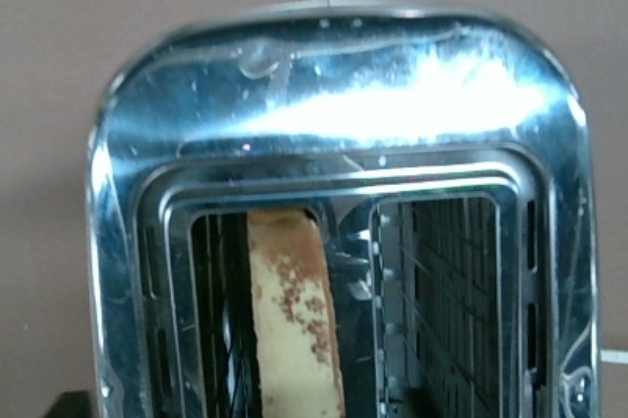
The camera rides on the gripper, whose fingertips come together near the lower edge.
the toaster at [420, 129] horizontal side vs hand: right
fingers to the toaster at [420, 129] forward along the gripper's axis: 1.5 cm
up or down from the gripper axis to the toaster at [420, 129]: up
